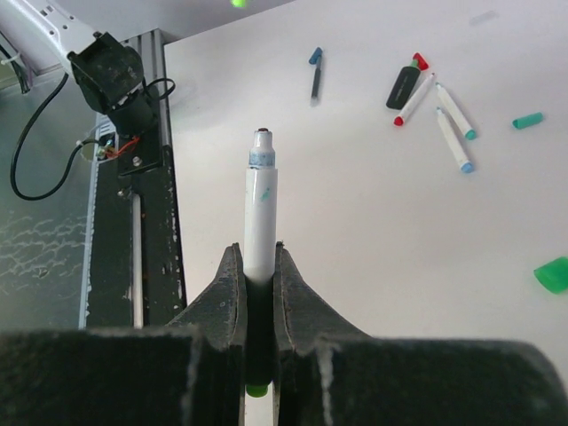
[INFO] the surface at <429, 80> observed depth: 547 millimeters
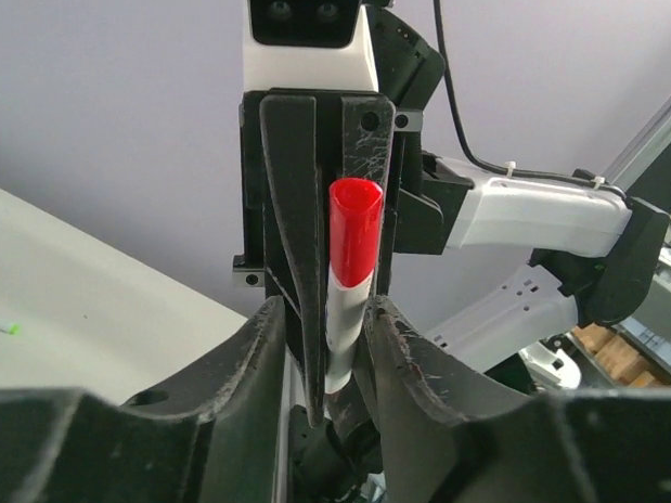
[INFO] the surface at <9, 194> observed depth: 604 millimeters
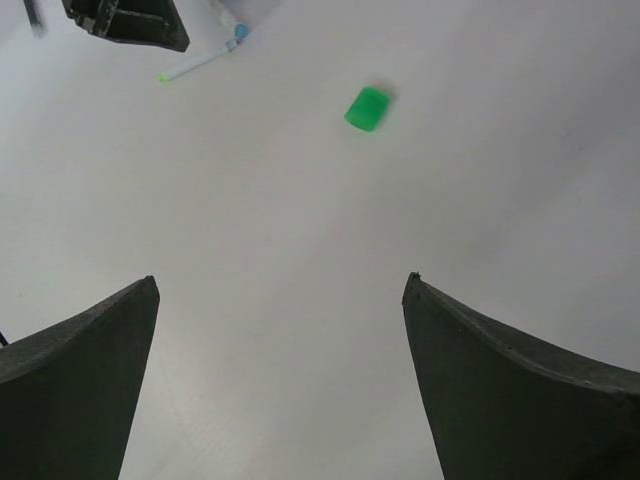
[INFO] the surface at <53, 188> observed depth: 394 millimeters
